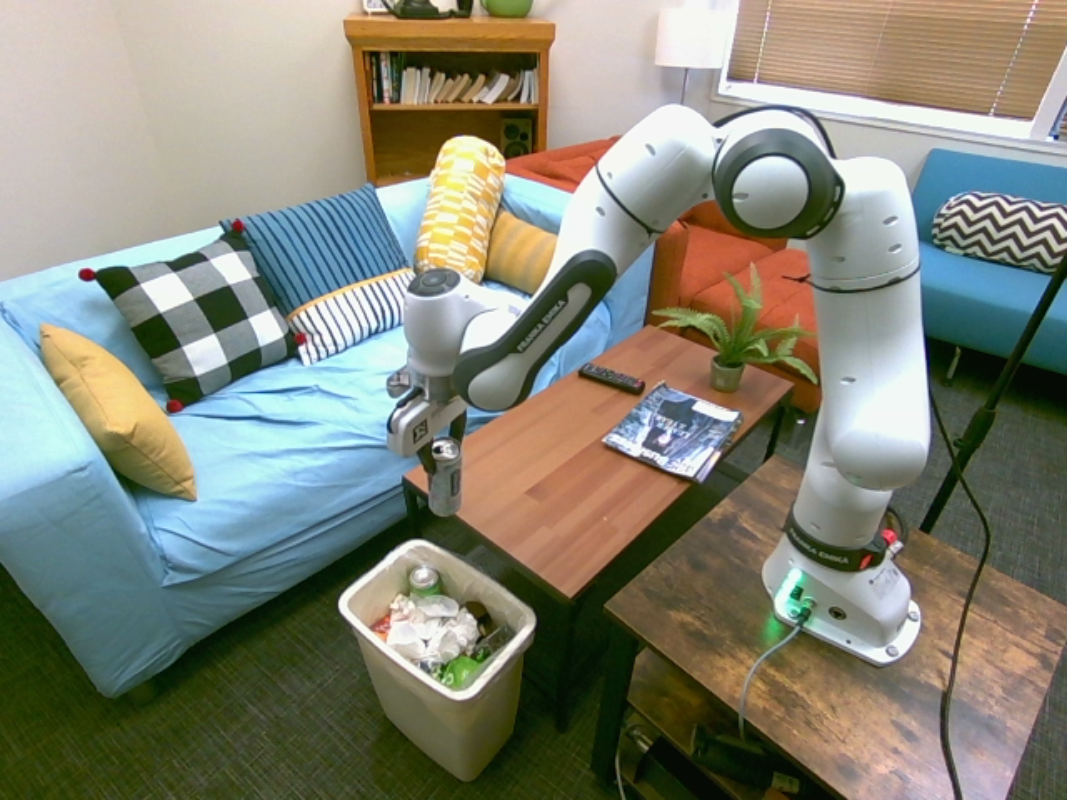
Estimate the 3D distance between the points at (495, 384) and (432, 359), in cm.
13.1
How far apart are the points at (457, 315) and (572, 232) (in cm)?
19.7
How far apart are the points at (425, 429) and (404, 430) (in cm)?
4.9
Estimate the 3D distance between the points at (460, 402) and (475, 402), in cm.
19.4
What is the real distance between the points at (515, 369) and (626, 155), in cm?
27.0
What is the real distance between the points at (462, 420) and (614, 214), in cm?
45.7
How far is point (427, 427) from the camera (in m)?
0.968
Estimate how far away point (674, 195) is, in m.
0.714
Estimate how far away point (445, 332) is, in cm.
86.4
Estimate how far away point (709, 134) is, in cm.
69.2
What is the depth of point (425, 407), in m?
0.941
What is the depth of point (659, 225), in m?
0.743
